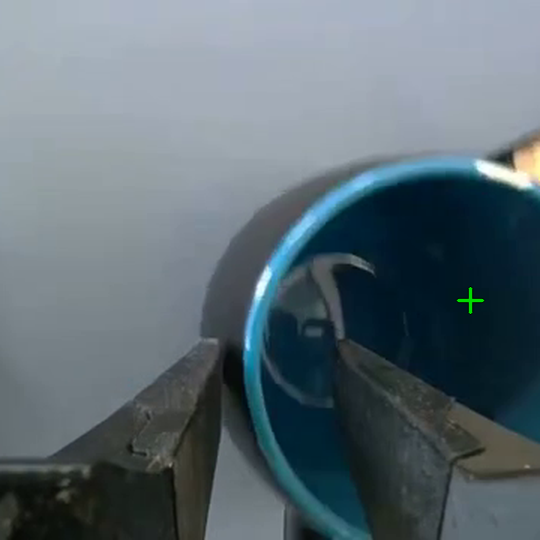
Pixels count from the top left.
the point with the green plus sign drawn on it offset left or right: Right 63 mm
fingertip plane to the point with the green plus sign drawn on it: 42 mm
